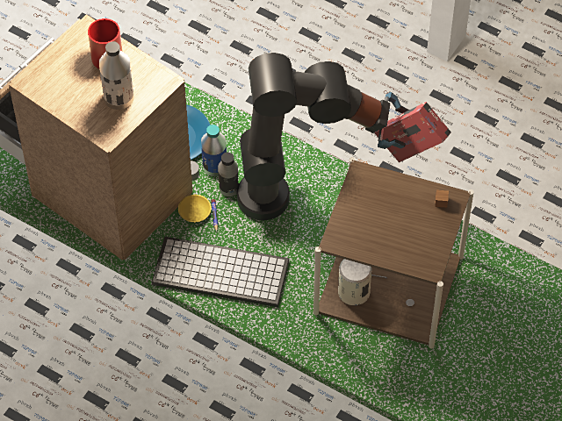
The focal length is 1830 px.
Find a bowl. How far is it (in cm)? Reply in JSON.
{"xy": [194, 208], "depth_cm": 438.5}
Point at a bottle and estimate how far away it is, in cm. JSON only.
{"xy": [228, 174], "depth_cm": 433.2}
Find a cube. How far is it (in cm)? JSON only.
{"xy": [442, 198], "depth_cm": 403.9}
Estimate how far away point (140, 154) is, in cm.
406.5
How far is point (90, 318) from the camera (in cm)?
501.1
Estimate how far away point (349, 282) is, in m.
4.148
